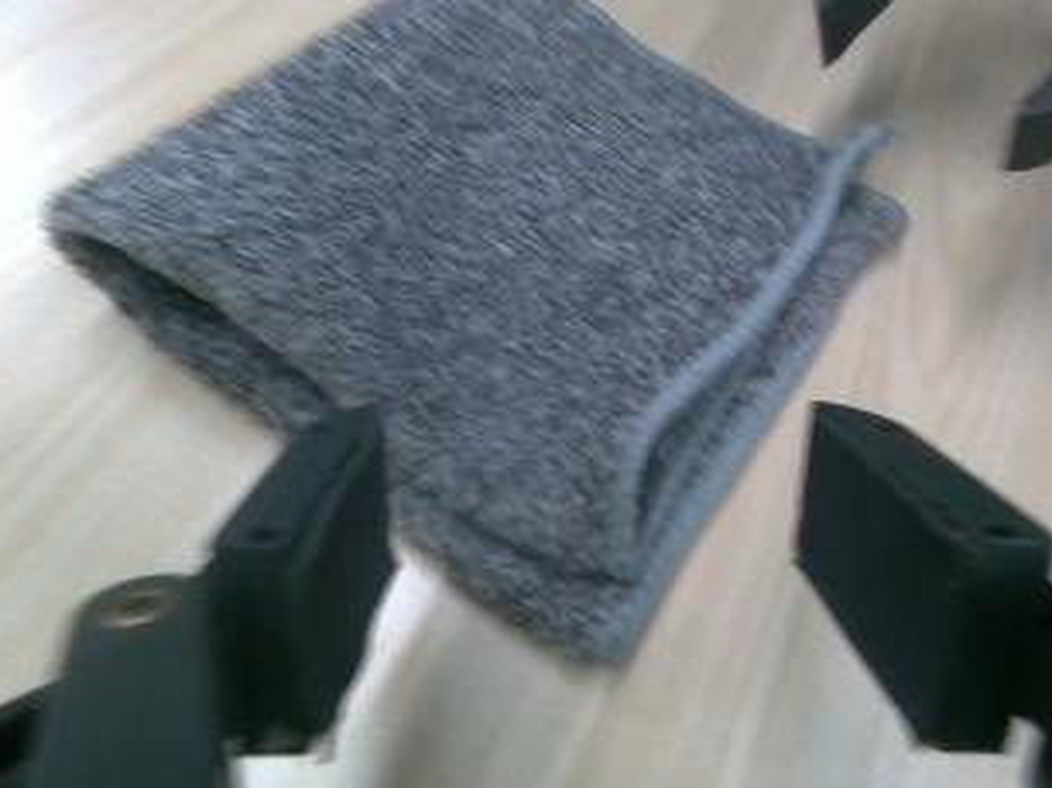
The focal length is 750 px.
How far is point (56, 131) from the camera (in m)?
0.19
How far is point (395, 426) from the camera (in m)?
0.14
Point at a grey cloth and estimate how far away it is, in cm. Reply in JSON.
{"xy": [478, 231], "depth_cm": 16.4}
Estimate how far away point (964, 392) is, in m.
0.18
